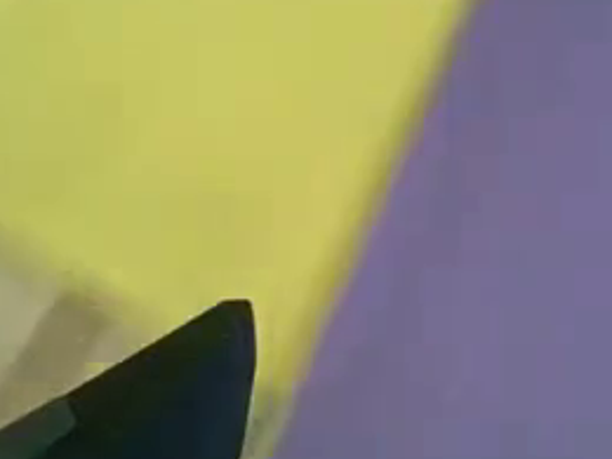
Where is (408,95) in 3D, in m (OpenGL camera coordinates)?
(0.027, 0.034, -0.192)

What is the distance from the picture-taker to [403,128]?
0.616 feet

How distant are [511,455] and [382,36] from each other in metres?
0.11

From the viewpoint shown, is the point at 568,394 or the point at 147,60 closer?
the point at 568,394

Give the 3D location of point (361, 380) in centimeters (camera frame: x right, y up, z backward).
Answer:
(1.2, -3.1, -15.9)

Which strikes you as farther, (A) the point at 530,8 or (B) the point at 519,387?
(A) the point at 530,8

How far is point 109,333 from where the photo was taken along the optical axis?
0.560 ft

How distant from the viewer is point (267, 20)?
20.9 cm

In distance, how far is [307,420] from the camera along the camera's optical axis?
0.513 feet

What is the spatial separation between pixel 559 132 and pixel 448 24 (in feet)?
0.14

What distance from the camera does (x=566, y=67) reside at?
0.19 meters

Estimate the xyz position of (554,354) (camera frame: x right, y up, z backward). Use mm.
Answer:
(52, -26, -156)

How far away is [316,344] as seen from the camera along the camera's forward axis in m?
0.16

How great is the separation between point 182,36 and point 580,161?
11.0cm

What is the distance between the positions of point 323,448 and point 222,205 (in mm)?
62

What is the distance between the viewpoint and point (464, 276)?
0.17m

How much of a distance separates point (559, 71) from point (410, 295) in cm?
7.4

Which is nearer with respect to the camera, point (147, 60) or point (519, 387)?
point (519, 387)

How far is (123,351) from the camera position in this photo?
0.17 meters

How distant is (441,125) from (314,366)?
2.66 inches

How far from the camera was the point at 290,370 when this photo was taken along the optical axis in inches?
6.37
